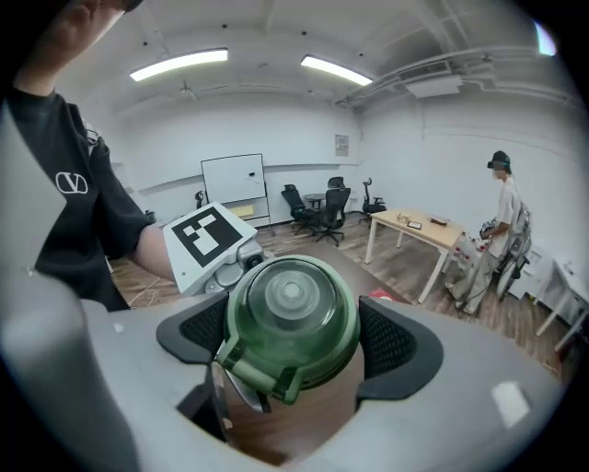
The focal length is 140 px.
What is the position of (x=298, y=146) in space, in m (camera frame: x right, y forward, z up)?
(0.122, 2.928, 1.931)

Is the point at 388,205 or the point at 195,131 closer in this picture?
the point at 195,131

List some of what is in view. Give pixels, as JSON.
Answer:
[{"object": "lid", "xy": [290, 313]}]

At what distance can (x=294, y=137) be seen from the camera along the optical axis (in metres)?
2.83

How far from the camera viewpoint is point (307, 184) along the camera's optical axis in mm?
3408

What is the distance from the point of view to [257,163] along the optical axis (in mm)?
2649

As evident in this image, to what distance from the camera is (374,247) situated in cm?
232.9

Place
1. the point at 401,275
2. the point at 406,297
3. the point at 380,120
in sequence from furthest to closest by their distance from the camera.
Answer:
the point at 380,120, the point at 401,275, the point at 406,297

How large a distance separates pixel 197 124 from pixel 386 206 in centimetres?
469.7

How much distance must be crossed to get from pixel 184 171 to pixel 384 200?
4.68 m

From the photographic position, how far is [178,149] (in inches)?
81.87

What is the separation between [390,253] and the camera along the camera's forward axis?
6.961 ft

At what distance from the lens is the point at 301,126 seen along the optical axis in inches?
108.75

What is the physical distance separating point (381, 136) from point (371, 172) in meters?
0.97

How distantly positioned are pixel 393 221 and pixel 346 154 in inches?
110.64

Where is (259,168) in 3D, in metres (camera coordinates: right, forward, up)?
(-0.692, 2.702, 1.275)

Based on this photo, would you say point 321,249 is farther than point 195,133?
No

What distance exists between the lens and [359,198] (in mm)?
3983
